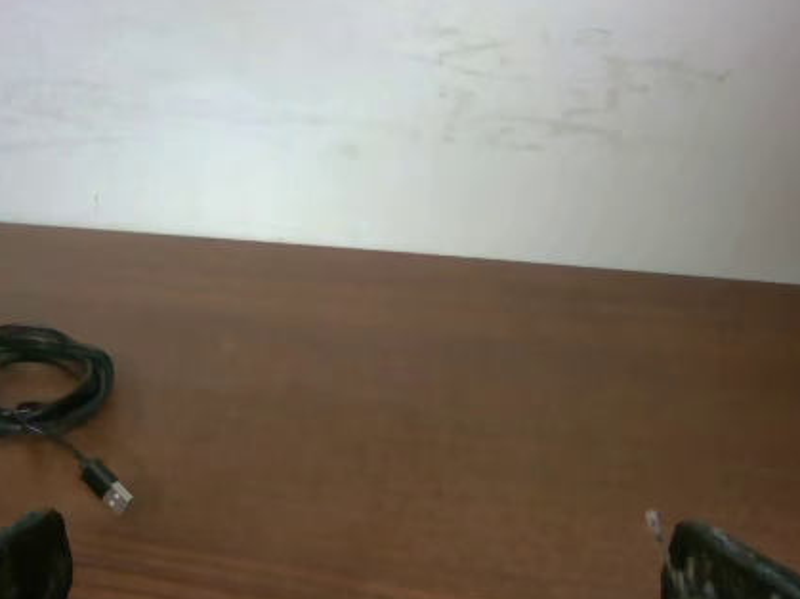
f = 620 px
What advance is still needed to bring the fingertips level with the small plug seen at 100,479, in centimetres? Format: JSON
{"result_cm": 18.9}
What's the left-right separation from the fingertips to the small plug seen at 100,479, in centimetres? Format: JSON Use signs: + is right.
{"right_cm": -14.6}
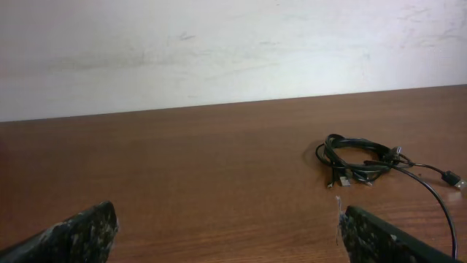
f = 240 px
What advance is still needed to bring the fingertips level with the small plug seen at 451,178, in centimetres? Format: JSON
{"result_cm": 19.5}
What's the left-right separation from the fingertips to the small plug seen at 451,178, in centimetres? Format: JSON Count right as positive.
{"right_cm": 30.3}
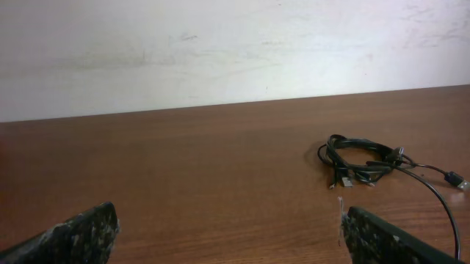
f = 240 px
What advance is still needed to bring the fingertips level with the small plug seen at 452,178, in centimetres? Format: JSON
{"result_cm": 19.6}
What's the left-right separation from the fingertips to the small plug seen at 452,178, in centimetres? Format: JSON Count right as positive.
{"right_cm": 30.2}
